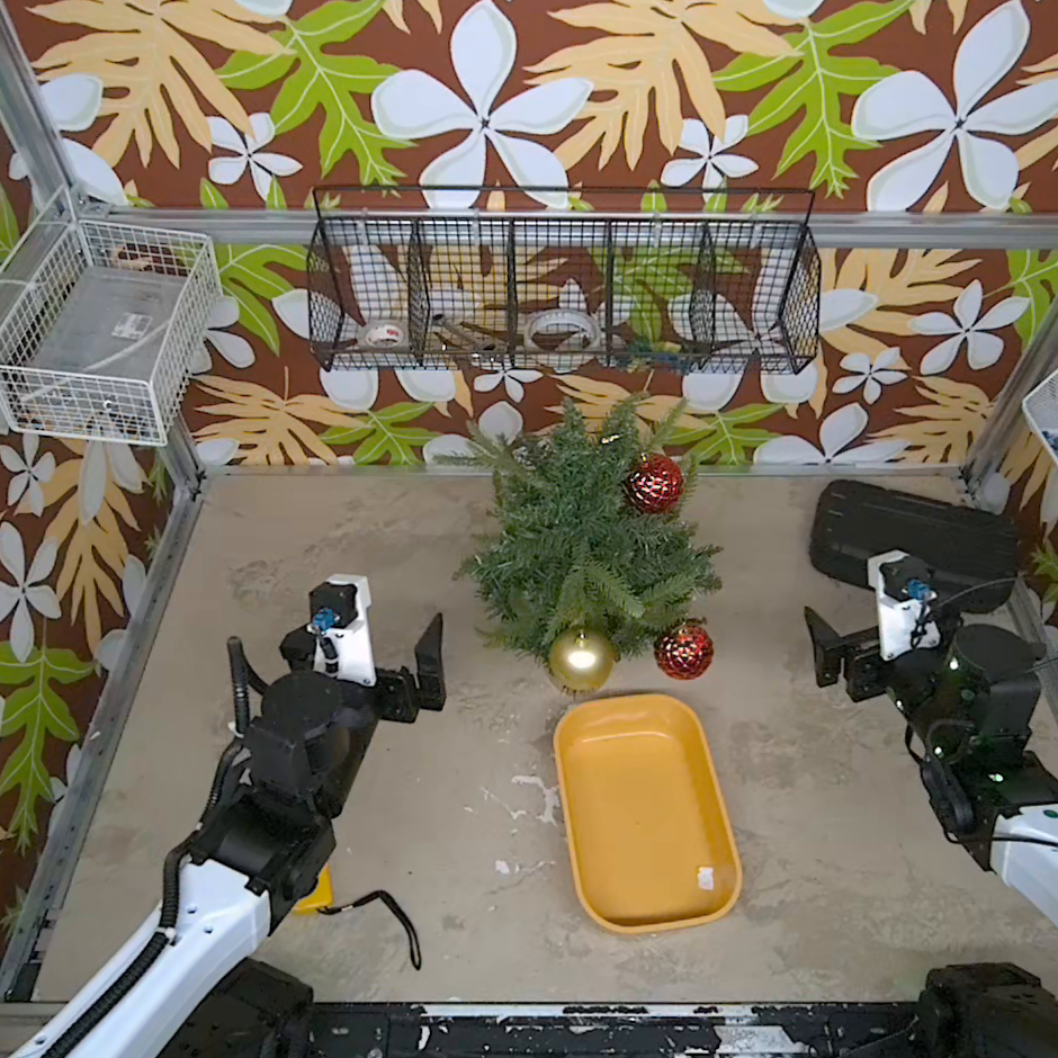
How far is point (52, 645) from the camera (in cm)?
92.3
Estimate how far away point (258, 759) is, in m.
0.566
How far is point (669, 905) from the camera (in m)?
0.859
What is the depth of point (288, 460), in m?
1.269
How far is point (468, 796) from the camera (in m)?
0.921
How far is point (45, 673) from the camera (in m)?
0.916
